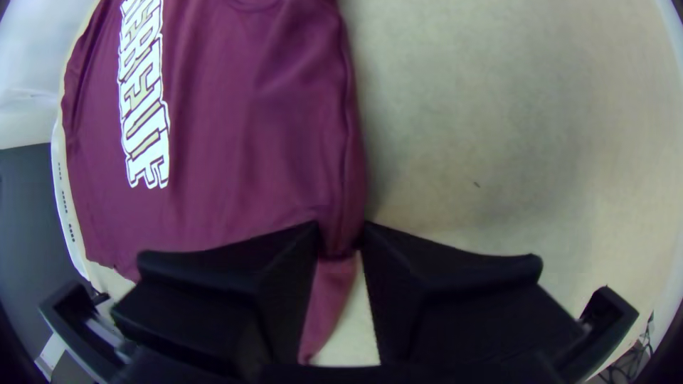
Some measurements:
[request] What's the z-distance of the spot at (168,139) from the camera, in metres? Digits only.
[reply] 0.141
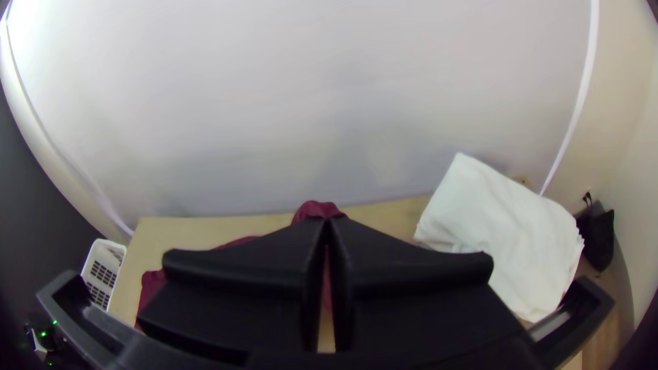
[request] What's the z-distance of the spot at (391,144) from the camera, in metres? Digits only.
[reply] 0.500
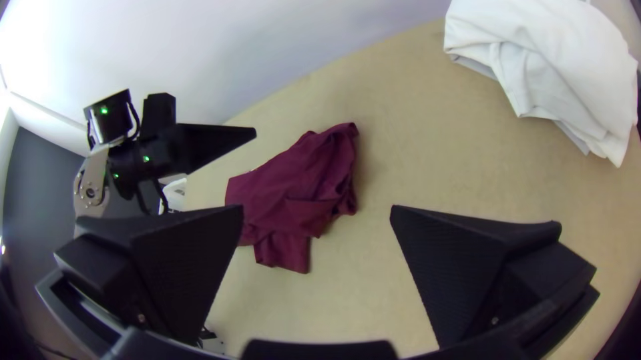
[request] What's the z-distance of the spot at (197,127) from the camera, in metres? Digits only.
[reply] 0.206
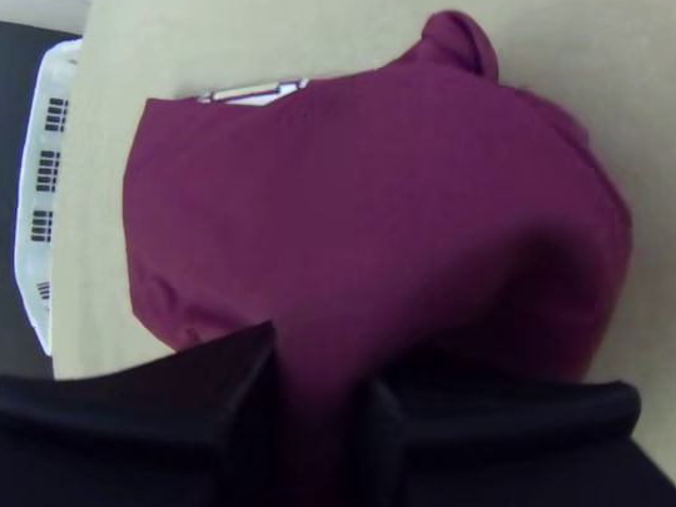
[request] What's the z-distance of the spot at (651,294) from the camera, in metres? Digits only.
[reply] 0.112
